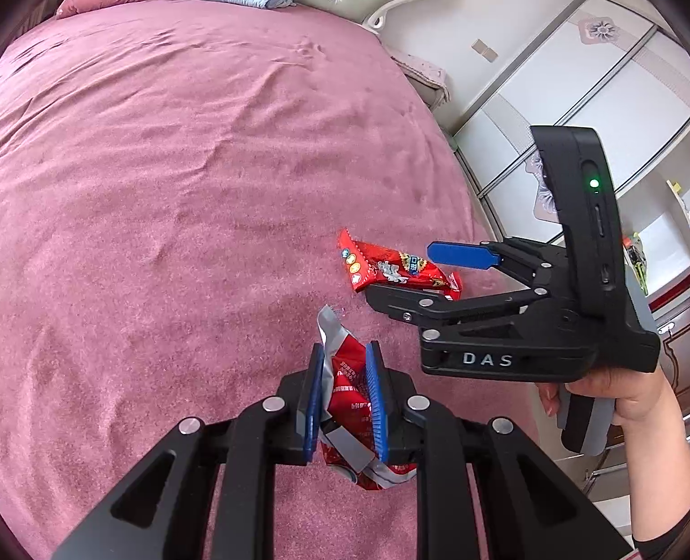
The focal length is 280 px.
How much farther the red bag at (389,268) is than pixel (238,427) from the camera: 4.7 inches.
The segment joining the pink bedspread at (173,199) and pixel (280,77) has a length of 10.7 inches.
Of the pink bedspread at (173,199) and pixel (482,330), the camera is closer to pixel (482,330).
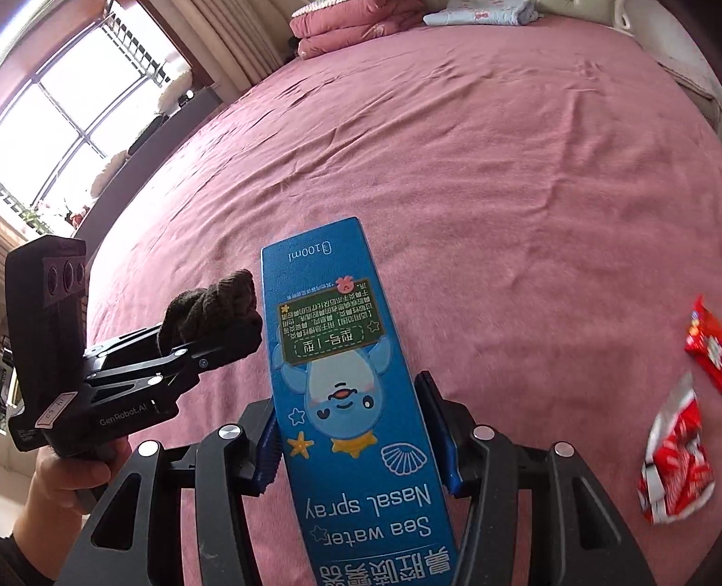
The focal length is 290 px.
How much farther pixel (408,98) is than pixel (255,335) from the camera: 8.7 inches.
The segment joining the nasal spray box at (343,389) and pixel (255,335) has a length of 3.7 inches.
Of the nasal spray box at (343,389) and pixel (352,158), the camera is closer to the nasal spray box at (343,389).
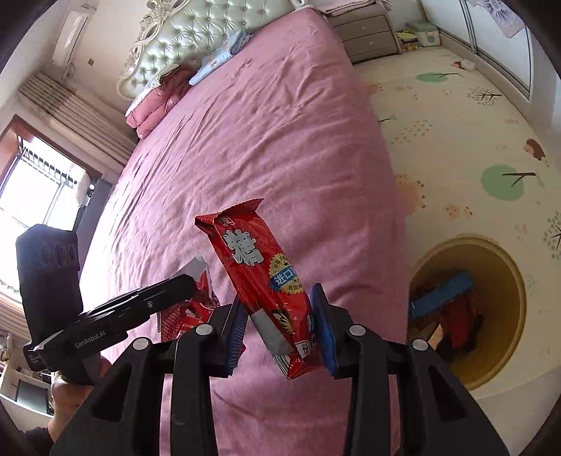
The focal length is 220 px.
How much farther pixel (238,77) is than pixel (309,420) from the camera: 17.6 inches.
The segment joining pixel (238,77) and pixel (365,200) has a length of 25.5 inches.
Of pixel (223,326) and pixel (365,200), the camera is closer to pixel (223,326).
